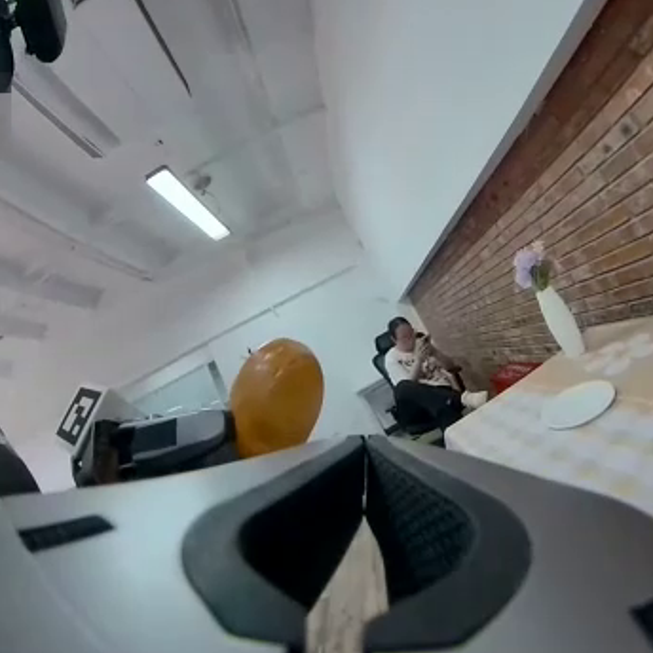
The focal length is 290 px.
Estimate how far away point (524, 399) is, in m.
0.660
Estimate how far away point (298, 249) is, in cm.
386.3
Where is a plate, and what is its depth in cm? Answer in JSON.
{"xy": [578, 405], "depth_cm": 46.9}
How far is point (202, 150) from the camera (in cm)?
223.6
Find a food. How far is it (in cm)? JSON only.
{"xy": [278, 397], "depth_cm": 17.4}
